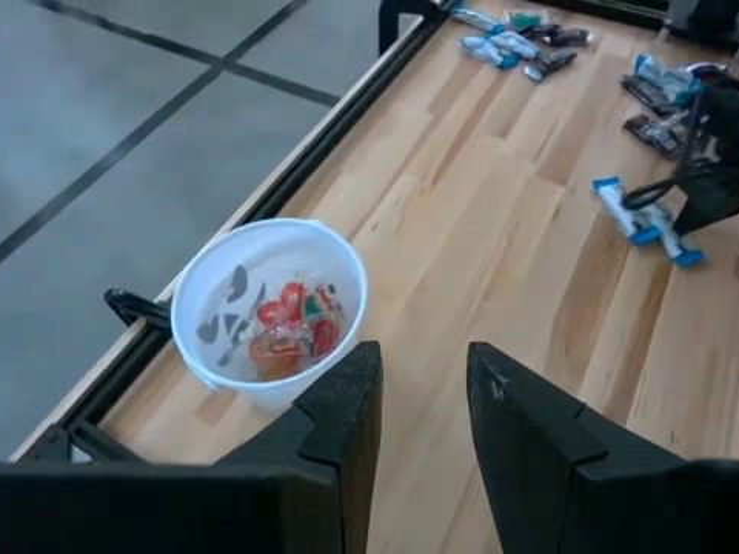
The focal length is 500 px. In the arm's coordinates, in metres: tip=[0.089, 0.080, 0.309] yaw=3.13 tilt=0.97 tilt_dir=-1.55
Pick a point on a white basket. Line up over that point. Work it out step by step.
White basket: pixel (273, 253)
Where the gripper would land: below the picture
Offset right in the picture ~ -0.120 m
Offset up in the picture ~ 0.227 m
Picture right, in the arm's axes = (cos(yaw), sin(yaw)) = (cos(3.13), sin(3.13)) = (-1.000, 0.012)
Picture up, in the arm's axes = (-sin(yaw), cos(yaw)) = (-0.012, -1.000)
Move = offset right * picture right + offset up * picture up = -0.120 * (-1.000, 0.012) + 0.227 * (-0.012, -1.000) = (0.117, -0.228) m
Goal = tip + move = (0.089, 0.080) + (0.117, -0.228) = (0.206, -0.148) m
Distance to move = sqrt(0.117**2 + (-0.228)**2) = 0.256 m
Already lined up (within 0.02 m)? 0.256 >= 0.02, so no
